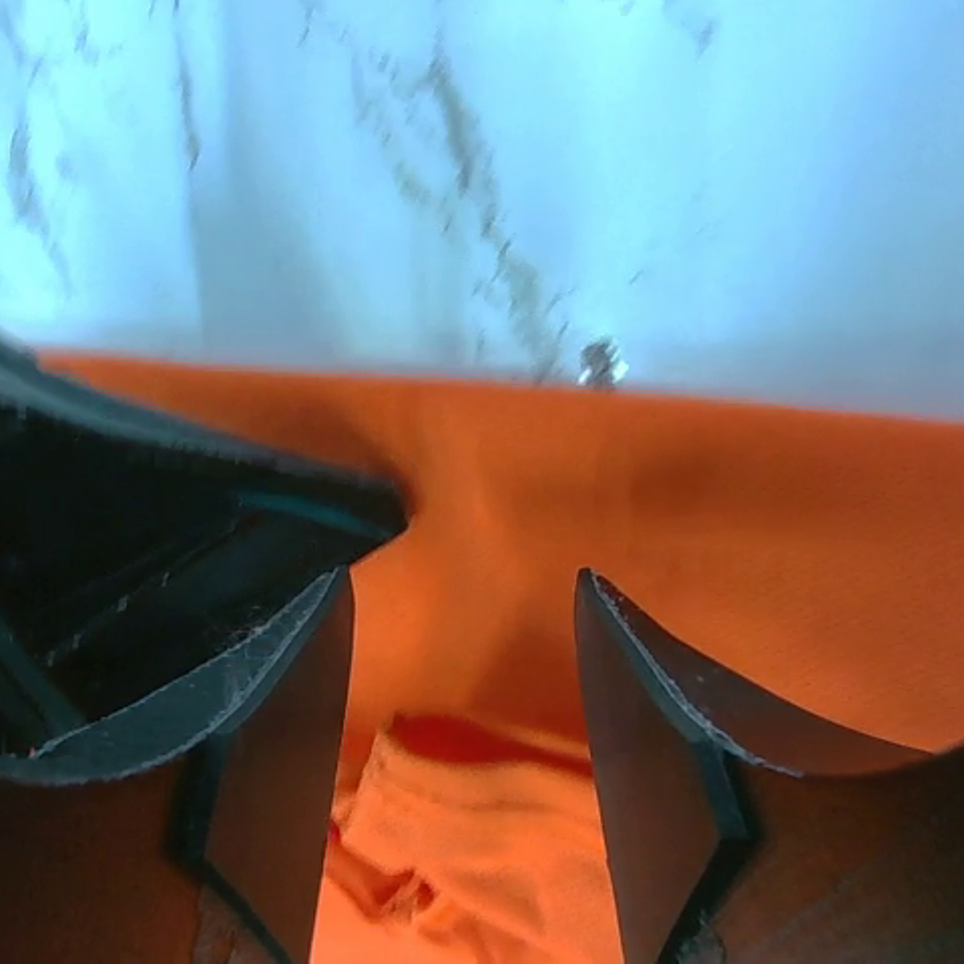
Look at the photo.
distance, fingertips to the orange cloth at (910, 577) (mm):
79
